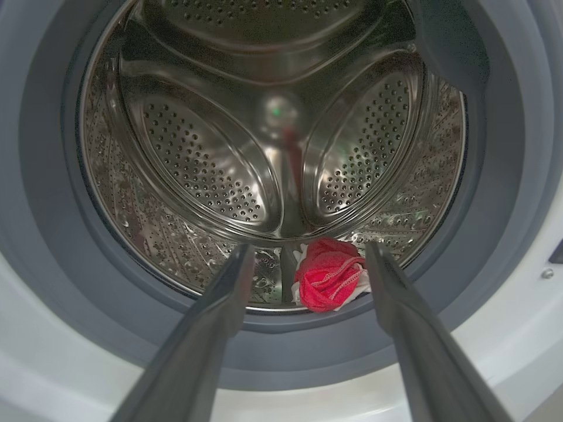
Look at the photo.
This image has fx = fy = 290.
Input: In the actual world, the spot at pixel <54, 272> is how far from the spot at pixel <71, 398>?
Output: Around 12.6 cm
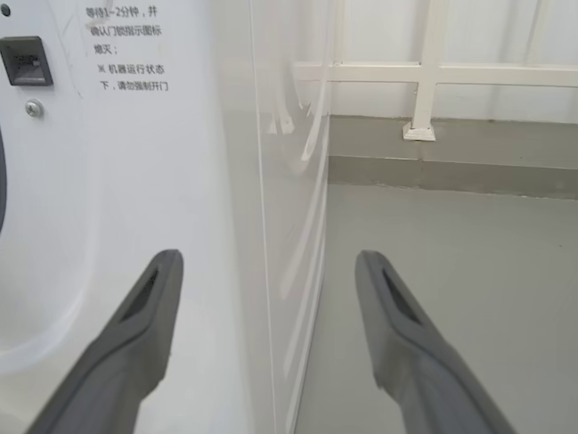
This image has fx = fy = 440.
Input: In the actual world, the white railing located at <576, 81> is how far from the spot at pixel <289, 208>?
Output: Around 80.9 cm
